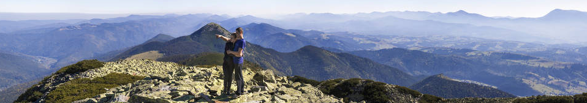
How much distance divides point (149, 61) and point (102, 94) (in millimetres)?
44009

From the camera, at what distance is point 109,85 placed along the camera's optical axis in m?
30.1

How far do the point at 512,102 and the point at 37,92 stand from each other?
5718cm

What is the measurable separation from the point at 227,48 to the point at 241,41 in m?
1.14

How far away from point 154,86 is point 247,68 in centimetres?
2115

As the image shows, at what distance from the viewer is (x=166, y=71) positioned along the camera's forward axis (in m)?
47.8

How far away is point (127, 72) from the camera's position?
1729 inches

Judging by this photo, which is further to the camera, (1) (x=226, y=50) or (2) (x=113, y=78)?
(2) (x=113, y=78)

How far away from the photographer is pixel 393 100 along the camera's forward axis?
38.6 m

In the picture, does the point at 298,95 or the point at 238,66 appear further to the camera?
the point at 298,95

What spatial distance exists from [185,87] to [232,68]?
6719 millimetres

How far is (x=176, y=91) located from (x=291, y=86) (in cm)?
1861

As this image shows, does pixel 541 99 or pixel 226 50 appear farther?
pixel 541 99

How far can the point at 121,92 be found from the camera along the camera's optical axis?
916 inches

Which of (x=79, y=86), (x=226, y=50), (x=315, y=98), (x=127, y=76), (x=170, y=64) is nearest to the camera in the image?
(x=226, y=50)

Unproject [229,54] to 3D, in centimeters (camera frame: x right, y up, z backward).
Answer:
(-397, -17, -1562)

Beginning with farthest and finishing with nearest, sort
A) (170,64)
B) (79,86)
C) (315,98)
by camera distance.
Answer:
(170,64), (79,86), (315,98)

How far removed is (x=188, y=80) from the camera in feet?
80.5

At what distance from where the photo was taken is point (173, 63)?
6438 cm

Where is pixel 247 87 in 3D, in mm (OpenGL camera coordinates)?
(-4210, -3333, -22966)

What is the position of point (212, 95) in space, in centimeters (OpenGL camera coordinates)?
(-573, -314, -1779)

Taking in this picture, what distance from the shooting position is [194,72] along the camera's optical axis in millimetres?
34012

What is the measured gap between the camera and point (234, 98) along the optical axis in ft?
55.1
